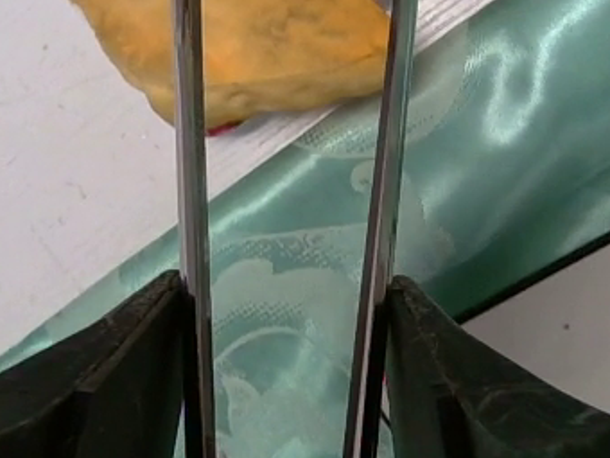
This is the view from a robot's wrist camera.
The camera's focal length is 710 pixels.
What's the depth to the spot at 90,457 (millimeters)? 86 millimeters
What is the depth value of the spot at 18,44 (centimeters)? 31.2 centimeters
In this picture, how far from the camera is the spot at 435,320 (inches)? 4.4 inches
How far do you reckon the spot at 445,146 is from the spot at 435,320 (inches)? 6.2 inches
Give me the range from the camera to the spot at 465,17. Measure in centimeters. 25.9 centimeters
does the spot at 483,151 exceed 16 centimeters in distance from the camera yes
